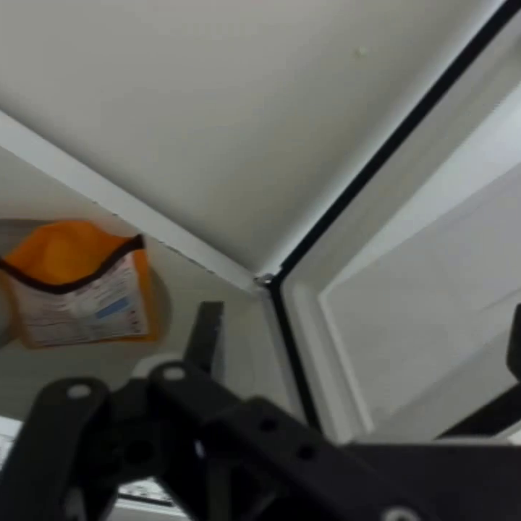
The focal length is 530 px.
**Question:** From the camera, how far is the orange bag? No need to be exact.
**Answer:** 50 cm

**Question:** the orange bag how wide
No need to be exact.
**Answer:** 14 cm

